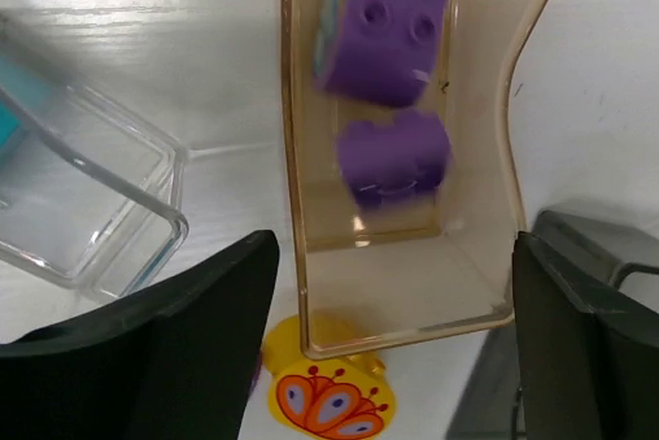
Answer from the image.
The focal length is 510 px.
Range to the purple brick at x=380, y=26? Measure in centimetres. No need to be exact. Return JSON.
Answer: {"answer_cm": 15}
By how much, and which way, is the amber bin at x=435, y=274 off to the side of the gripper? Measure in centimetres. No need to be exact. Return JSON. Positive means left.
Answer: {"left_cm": -2}
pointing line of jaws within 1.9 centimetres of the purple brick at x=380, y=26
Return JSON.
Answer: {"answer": false}
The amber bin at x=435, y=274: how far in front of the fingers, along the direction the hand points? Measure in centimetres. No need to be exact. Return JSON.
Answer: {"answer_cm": 3}
